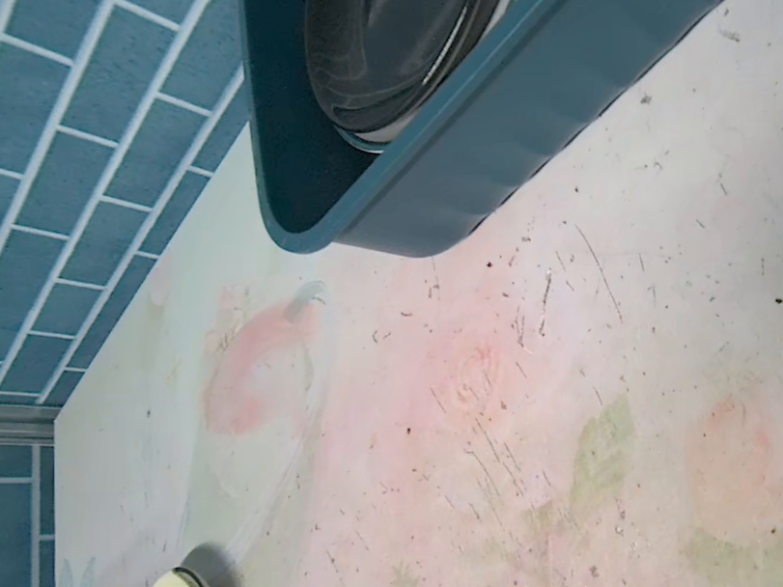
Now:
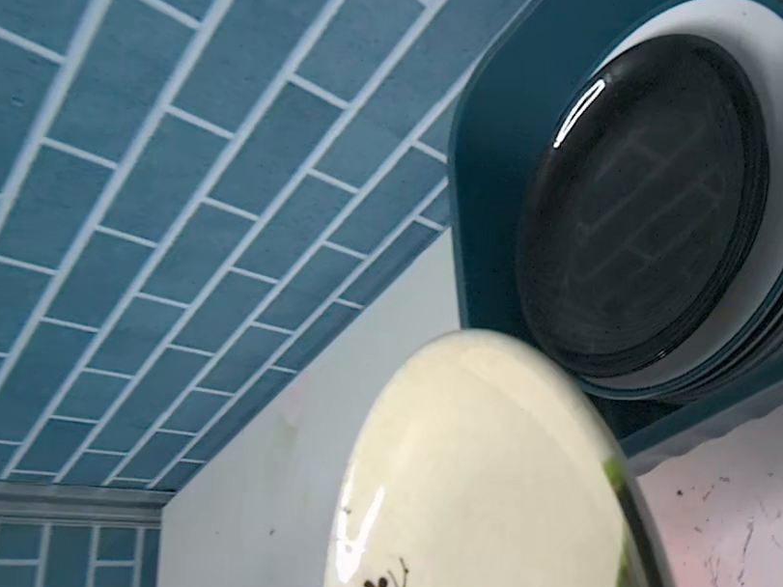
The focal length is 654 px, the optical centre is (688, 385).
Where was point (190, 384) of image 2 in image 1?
[51, 275]
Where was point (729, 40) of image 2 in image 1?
out of view
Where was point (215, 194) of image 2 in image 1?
[11, 30]
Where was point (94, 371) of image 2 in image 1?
out of view
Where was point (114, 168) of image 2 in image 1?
out of view
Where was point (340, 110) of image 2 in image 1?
out of view
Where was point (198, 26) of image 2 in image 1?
out of view
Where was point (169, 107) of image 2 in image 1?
out of view
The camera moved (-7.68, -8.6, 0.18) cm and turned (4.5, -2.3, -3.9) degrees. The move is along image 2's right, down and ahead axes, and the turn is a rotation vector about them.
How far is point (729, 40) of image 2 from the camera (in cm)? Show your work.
Match in image 1: out of view, so can't triangulate
Estimated depth ≈ 28.8 cm
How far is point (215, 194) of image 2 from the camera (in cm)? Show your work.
Match in image 1: (11, 30)
Lens distortion: small, but non-square pixels can throw off triangulation
Estimated depth ≈ 45.7 cm
